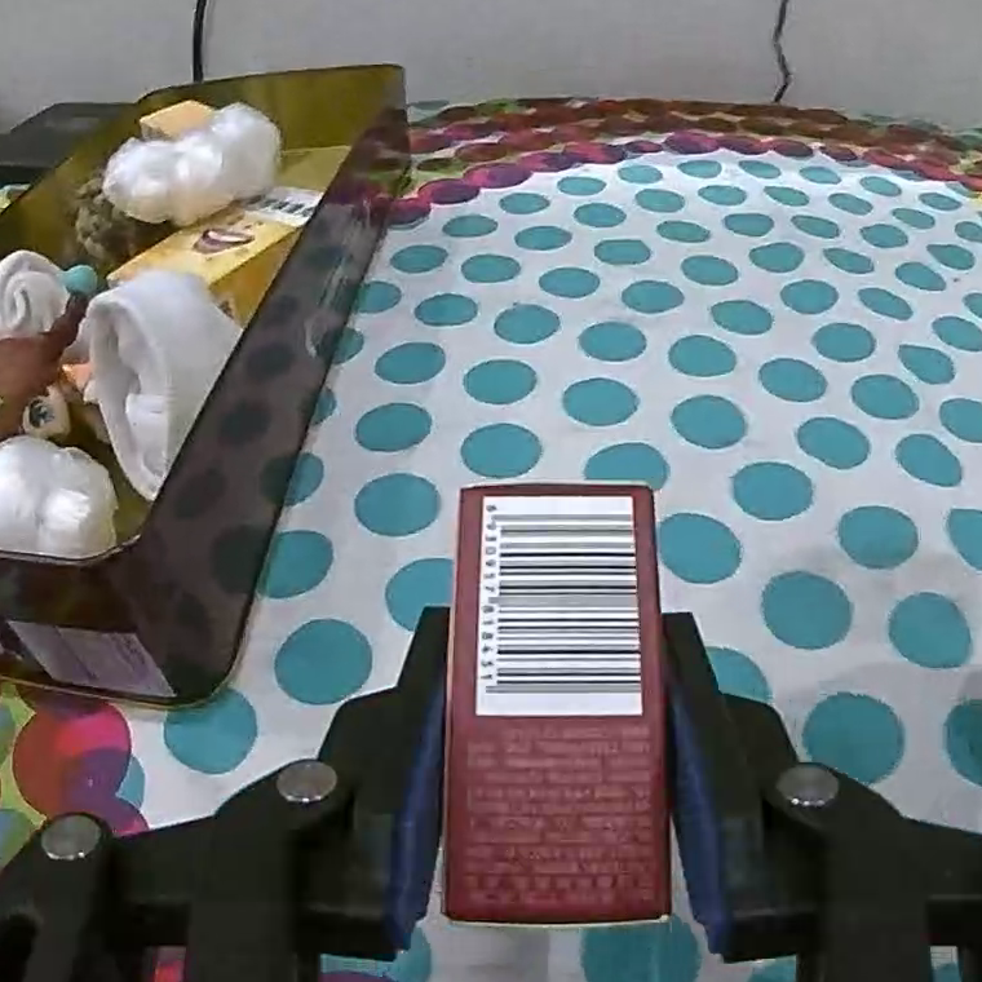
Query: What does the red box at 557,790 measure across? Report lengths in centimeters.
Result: 2.7 centimetres
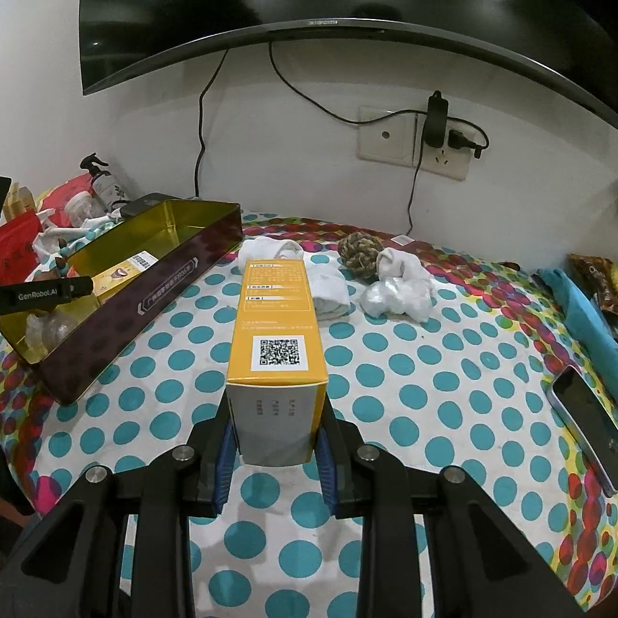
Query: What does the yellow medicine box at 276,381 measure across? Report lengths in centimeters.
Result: 2.9 centimetres
